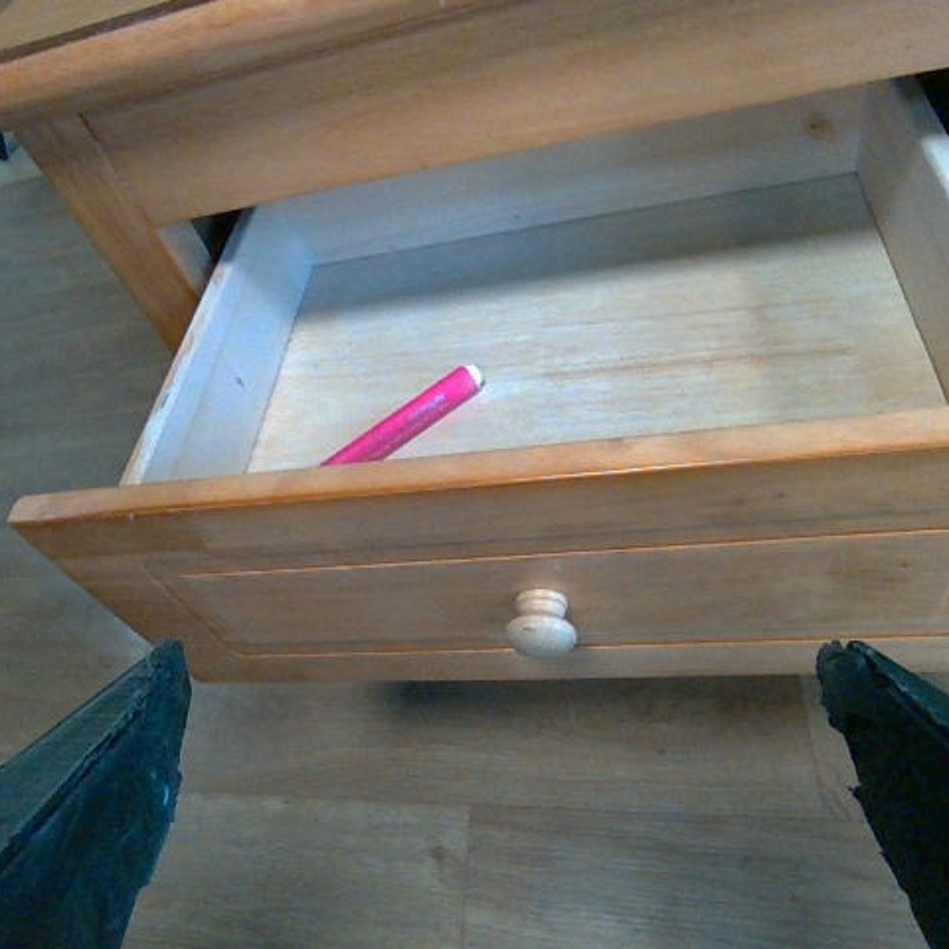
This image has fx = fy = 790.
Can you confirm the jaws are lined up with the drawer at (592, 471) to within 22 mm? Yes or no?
no

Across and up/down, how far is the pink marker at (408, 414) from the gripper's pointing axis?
The sideways and vertical offset from the gripper's axis to the pink marker at (408, 414) is 21 mm left and 99 mm down.

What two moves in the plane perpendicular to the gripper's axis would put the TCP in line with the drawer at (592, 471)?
The alignment correction needed for the drawer at (592, 471) in the end effector's frame is 36 mm right and 38 mm down.

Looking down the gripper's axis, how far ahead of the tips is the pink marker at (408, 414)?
In the gripper's forward direction, the gap from the tips to the pink marker at (408, 414) measures 286 mm.

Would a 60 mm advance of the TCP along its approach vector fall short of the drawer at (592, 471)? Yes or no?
yes

